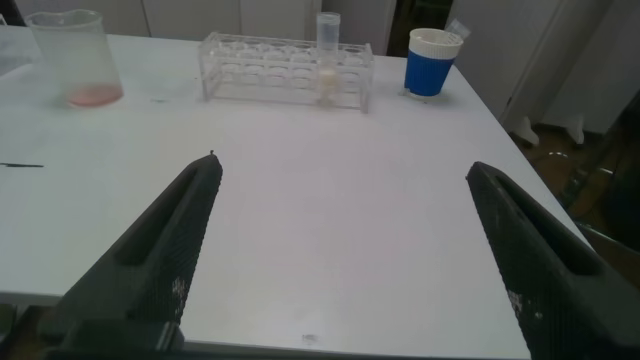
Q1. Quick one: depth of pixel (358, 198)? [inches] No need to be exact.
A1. 13 in

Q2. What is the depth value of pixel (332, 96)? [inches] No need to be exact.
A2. 19 in

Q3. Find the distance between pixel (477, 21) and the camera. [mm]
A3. 1387 mm

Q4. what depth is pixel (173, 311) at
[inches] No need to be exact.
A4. 3 in

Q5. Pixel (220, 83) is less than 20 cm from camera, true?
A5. No

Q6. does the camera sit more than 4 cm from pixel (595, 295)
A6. Yes

